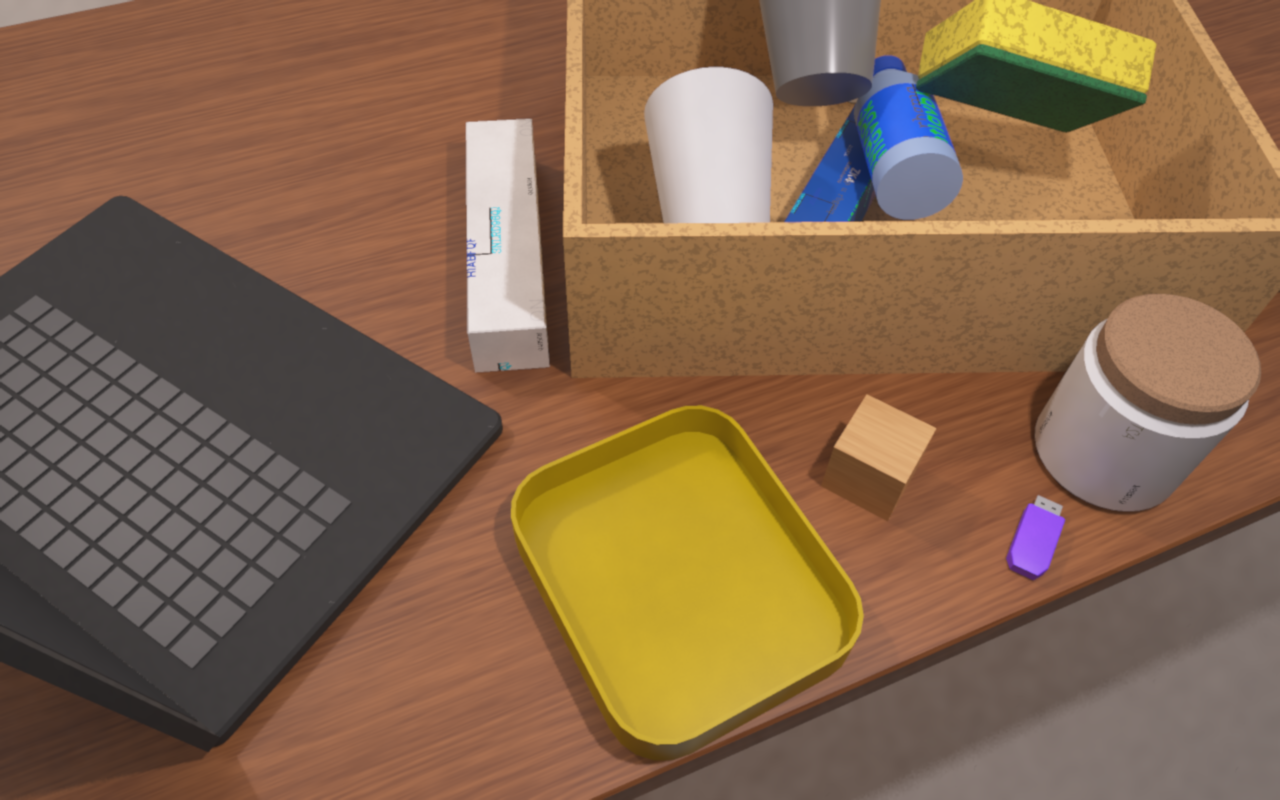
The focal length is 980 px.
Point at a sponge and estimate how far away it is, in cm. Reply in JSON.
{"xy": [1035, 64], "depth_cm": 54.9}
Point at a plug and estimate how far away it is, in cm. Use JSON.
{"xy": [1036, 538], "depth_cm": 53.0}
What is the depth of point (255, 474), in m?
0.540
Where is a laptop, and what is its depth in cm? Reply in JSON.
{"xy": [197, 470], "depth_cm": 54.0}
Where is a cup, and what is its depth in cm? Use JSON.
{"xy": [712, 146], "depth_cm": 56.5}
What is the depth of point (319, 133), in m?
0.723
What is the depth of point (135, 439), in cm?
55.2
